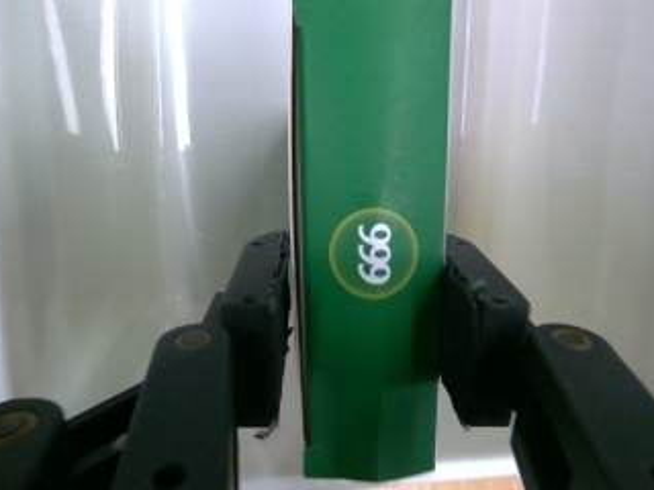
Does the photo show a green carton? -> Yes.
